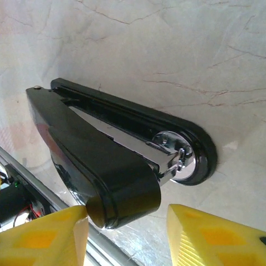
Prompt: Is the chrome metal anvil near (179, 160) positioned to the left or right of the gripper in this frame?
[a] right
[b] left
Response: [a] right

Prompt: Distance from the jaw tips to the chrome metal anvil near (179, 160) along the approach axis?
[a] 1.9 in
[b] 1.2 in
Response: [b] 1.2 in

Prompt: Before grasping the glossy black plastic stapler near (99, 167), does the gripper need to go left?
[a] No
[b] Yes
Response: [b] Yes

Prompt: Does pointing the jaws straight at the glossy black plastic stapler near (99, 167) require an upward or a downward shift in the gripper camera image?
[a] down
[b] up
Response: [b] up

